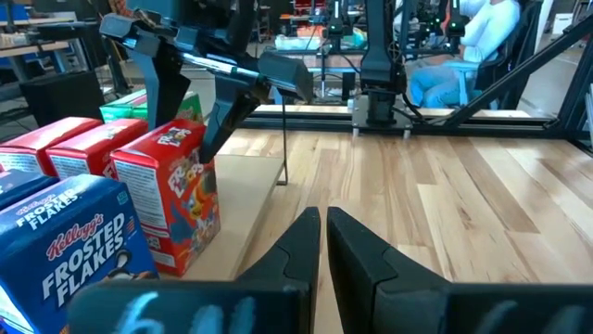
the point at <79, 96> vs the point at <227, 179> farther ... point at <79, 96>
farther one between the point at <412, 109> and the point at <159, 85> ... point at <412, 109>
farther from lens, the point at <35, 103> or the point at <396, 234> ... point at <35, 103>
